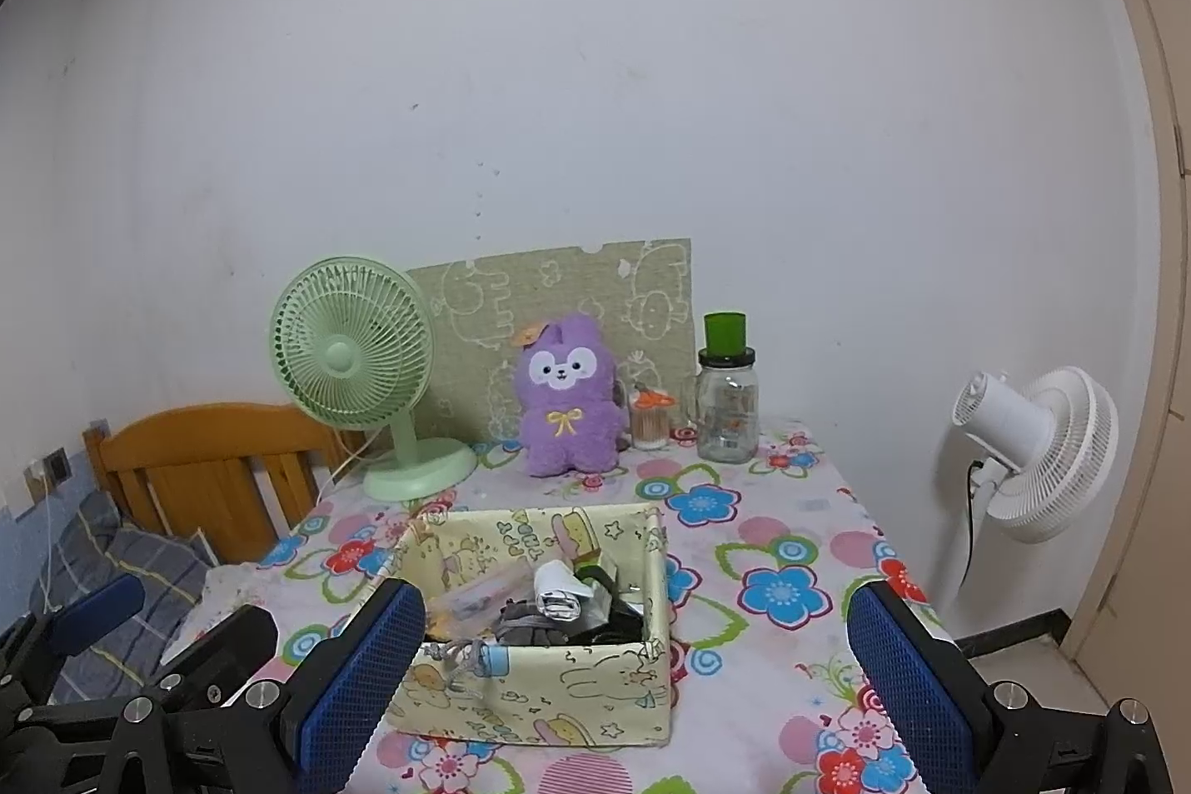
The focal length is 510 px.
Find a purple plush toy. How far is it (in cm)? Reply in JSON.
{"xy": [571, 426], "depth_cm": 64.3}
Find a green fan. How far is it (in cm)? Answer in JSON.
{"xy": [349, 327], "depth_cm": 50.1}
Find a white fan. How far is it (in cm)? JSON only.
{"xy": [1048, 436], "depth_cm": 57.6}
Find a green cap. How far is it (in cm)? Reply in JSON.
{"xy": [724, 327], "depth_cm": 59.9}
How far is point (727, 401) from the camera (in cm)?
62.7
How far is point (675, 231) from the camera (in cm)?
68.2
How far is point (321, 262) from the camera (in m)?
0.475
